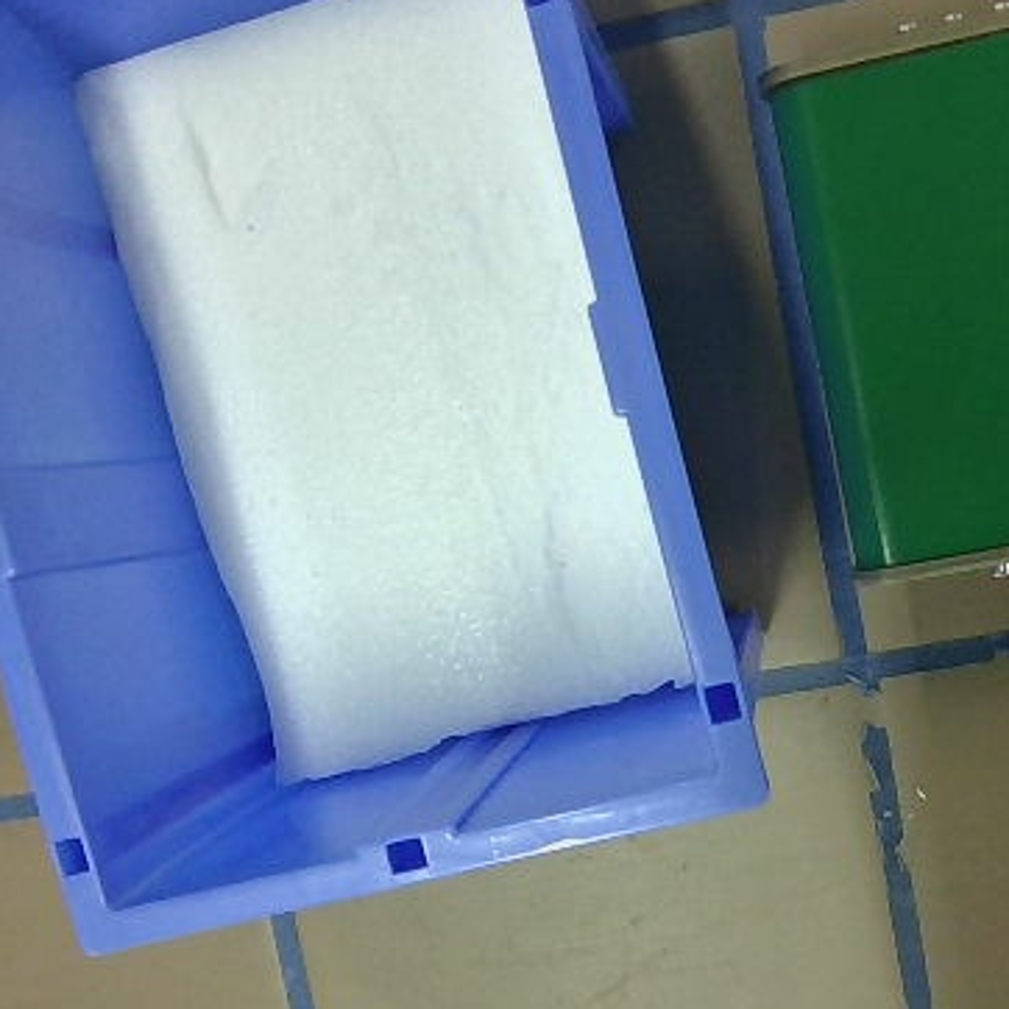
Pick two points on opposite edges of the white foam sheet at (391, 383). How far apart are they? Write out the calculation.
Real size: about 25.3 cm
Edge pixels: (288, 9), (487, 726)
Size in the image = sqrt((487 - 288)^2 + (726 - 9)^2) = 744 px
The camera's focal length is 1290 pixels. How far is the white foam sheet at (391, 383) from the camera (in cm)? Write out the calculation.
Depth = focal length * real size / size in the image = 1290 * 25.3 / 744 = 43.9 cm
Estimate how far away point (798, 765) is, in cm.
48.2
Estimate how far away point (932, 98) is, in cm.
38.1
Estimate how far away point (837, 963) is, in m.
0.490
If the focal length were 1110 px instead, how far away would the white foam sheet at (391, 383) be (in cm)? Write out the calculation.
Depth = focal length * real size / size in the image = 1110 * 25.3 / 744 = 37.7 cm
